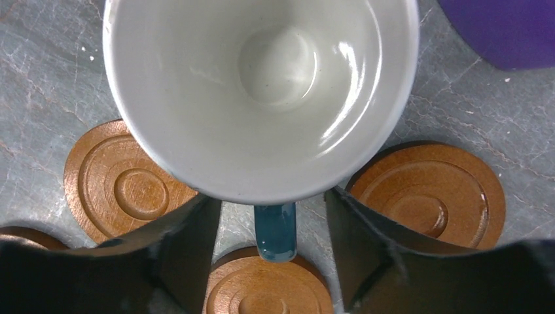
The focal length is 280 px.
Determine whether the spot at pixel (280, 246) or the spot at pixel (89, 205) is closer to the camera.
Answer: the spot at pixel (280, 246)
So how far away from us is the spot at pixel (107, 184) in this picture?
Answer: around 20.1 cm
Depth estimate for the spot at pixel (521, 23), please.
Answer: around 13.4 cm
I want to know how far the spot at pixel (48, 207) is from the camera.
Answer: around 21.9 cm
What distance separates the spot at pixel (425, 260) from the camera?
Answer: around 5.0 cm
